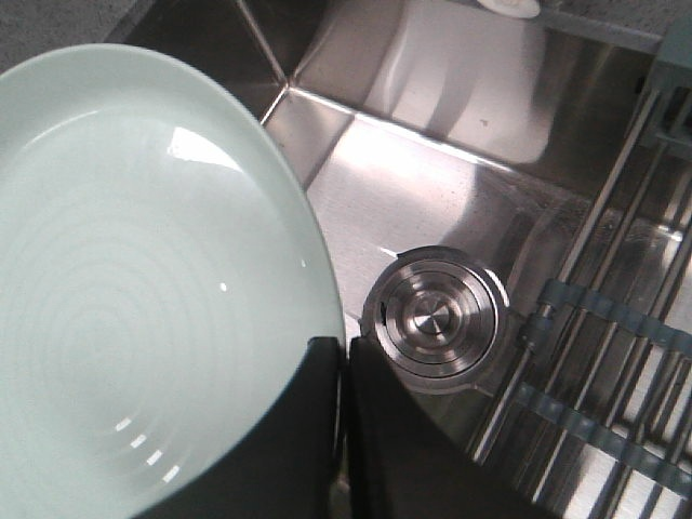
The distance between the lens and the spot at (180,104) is 6 inches.
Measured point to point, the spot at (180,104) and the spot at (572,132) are 13 inches apart.
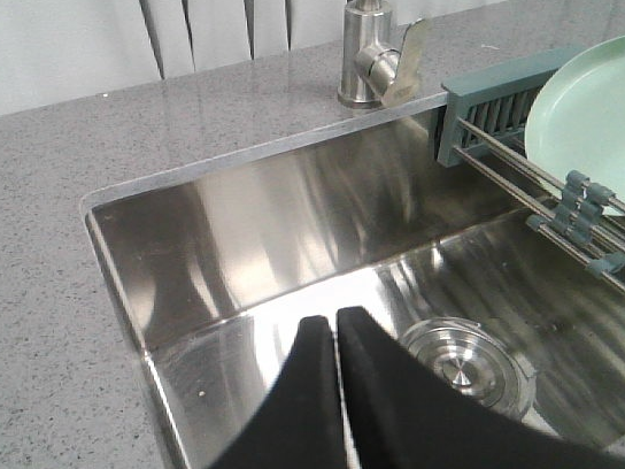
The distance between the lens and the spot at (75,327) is 14 inches.
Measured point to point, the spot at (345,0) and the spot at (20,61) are 14 inches apart.
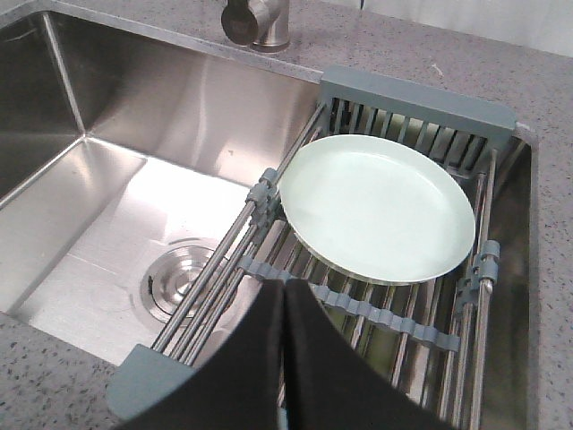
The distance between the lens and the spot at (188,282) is 20 inches.
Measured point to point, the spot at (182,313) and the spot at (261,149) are 12 inches apart.
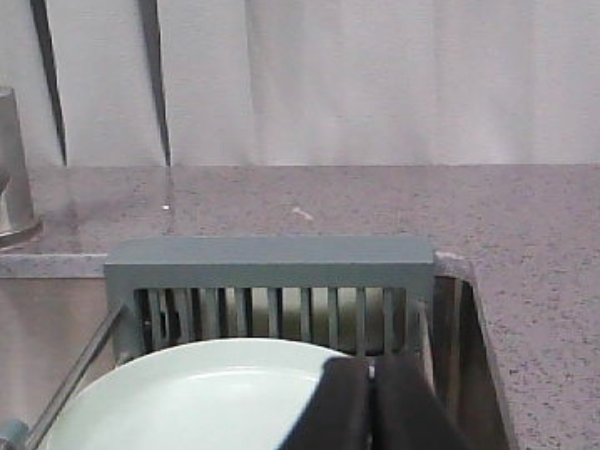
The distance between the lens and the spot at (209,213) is 22 inches.
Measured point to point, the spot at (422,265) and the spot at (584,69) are 10 inches apart.
